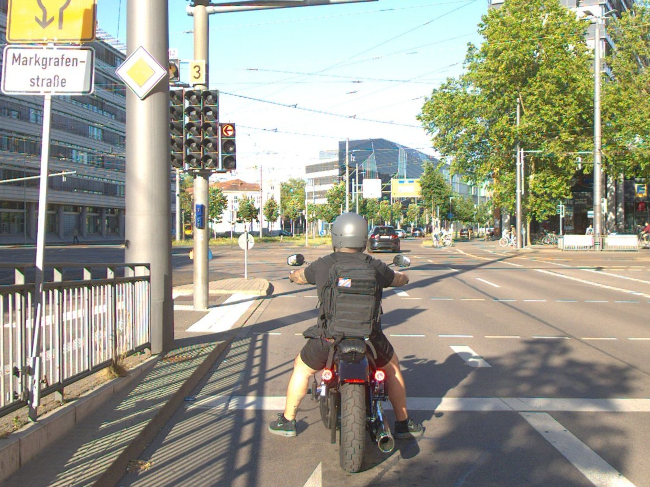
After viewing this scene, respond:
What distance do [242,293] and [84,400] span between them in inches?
455

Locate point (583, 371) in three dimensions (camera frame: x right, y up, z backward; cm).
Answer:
(284, -134, -844)

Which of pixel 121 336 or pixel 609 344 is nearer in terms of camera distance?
pixel 121 336

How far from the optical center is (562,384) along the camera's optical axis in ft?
25.5

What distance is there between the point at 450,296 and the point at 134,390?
11.8m

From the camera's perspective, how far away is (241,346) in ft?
32.4

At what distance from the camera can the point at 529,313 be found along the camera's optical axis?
553 inches

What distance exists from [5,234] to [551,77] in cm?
5510

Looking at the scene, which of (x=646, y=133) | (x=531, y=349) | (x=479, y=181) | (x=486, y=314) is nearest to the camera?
(x=531, y=349)

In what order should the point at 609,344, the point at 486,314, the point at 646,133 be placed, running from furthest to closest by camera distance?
the point at 646,133 > the point at 486,314 > the point at 609,344

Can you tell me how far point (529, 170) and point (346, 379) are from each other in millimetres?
64011

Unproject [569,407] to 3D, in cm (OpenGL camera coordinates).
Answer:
(212, -136, -667)

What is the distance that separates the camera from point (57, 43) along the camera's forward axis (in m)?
5.43

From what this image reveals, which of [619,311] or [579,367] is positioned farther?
[619,311]

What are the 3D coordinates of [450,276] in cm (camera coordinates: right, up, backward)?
(387, -98, -2371)

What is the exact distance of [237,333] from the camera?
10970 mm

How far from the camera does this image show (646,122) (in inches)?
2318

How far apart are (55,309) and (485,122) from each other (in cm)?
5208

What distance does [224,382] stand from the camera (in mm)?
7684

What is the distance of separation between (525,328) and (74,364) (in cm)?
812

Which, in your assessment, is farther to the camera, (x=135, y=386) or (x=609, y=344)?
(x=609, y=344)

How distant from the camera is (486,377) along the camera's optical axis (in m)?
8.05

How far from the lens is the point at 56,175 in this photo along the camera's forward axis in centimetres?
6956
